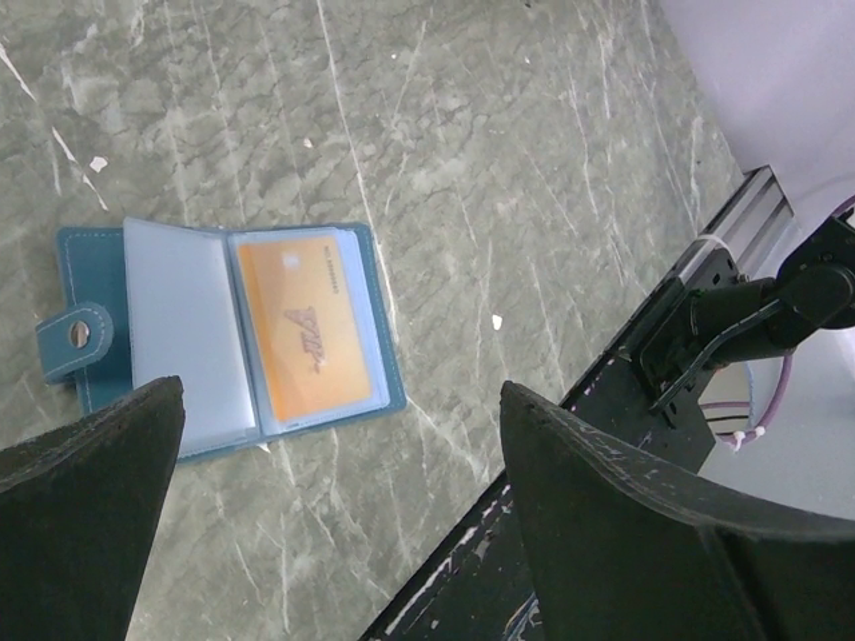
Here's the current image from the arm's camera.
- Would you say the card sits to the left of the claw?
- yes
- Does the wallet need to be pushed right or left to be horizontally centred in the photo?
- right
